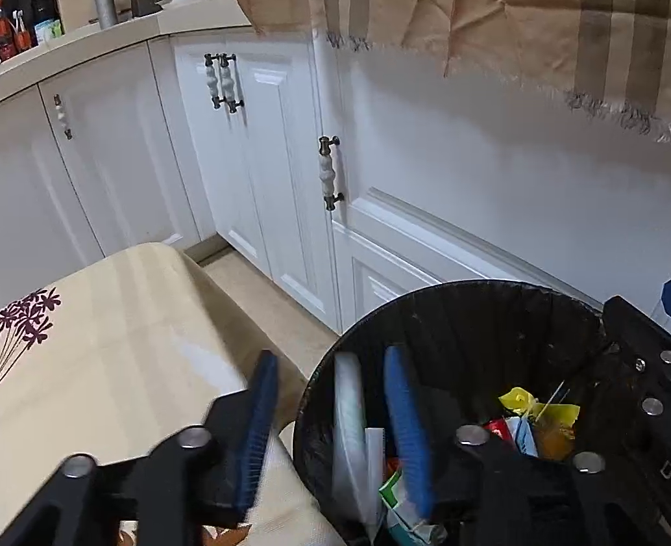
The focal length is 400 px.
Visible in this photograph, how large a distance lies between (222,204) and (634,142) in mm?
988

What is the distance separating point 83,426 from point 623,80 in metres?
0.39

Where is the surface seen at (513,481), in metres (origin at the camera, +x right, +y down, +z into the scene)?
(0.035, 0.041, 0.064)

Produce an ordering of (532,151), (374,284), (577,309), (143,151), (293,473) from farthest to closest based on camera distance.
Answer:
(143,151)
(374,284)
(532,151)
(577,309)
(293,473)

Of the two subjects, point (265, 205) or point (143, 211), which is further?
point (143, 211)

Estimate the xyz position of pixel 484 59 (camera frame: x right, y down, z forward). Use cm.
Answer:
(11.4, -16.2, 25.7)

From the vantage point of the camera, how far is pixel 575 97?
0.743 ft

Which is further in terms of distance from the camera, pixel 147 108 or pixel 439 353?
pixel 147 108

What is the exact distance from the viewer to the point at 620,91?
7.83 inches

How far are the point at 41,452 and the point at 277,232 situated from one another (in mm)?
736

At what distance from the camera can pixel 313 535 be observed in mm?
128

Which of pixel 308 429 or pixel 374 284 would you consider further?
pixel 374 284

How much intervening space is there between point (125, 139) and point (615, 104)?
3.339ft

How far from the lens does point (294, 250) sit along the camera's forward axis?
83.6cm

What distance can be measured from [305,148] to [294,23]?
0.23 meters

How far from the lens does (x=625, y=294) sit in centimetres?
31.4

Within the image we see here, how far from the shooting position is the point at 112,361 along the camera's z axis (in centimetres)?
19.8

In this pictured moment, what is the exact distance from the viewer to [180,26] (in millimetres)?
678

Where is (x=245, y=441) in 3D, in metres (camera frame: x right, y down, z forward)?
(-0.020, 0.038, 0.082)

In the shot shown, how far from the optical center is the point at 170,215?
109.2cm

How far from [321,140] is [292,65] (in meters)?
0.13

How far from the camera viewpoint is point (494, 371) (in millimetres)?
350

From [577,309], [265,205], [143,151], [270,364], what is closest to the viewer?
[270,364]
